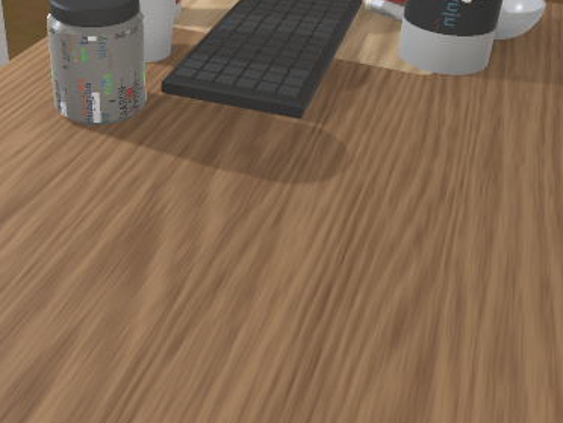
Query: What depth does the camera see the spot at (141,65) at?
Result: It's about 58.4 cm away.
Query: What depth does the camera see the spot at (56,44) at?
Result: It's about 54.9 cm away.
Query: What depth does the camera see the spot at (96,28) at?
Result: It's about 53.7 cm away.
